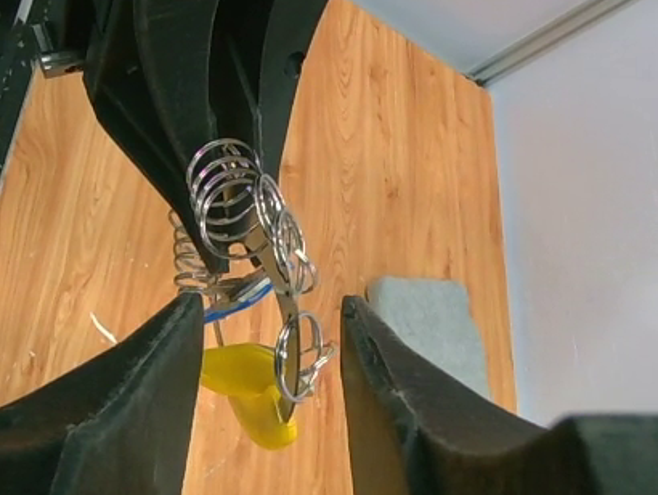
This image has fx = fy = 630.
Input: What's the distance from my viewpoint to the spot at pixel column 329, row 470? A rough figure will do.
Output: 64 centimeters
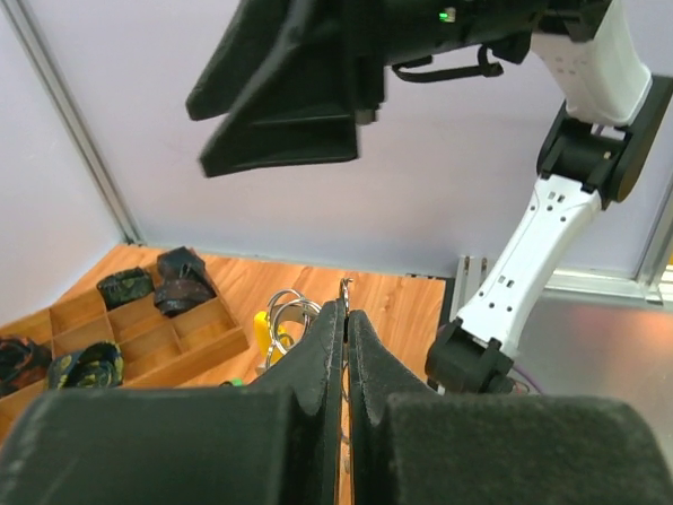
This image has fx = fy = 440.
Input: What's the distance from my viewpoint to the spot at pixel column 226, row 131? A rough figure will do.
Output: 21 centimeters
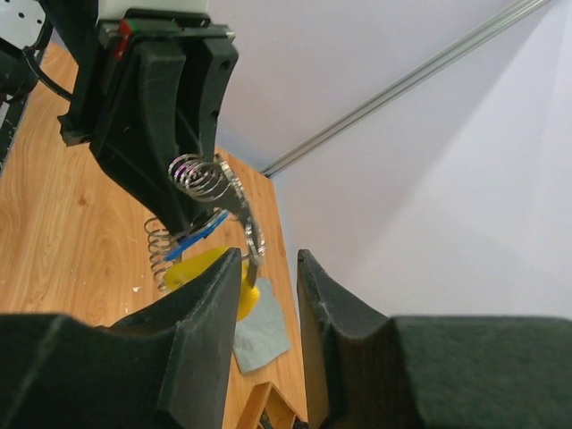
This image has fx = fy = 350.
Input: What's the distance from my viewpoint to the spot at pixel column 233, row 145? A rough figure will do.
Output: 109 centimeters
